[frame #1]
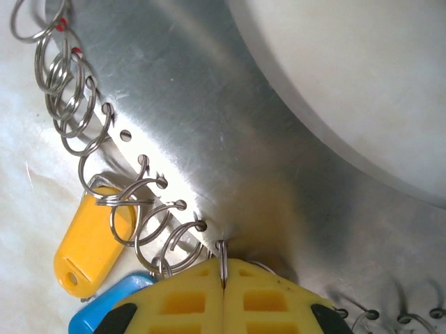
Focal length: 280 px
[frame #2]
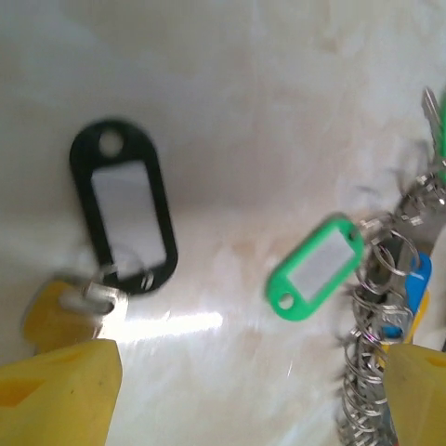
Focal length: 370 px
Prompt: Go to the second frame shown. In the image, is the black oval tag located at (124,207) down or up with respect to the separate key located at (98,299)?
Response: up

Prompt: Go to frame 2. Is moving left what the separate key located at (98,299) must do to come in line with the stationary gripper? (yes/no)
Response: no

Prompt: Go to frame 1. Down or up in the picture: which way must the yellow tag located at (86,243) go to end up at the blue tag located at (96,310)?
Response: down

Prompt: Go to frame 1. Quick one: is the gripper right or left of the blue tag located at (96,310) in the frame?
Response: right

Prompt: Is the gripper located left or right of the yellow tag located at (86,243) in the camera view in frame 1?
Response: right

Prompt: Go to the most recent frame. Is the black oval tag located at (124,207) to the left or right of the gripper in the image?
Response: left

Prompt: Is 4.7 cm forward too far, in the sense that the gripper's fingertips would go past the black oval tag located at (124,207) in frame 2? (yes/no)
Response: yes

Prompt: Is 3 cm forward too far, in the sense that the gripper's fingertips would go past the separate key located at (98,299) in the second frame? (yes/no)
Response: yes

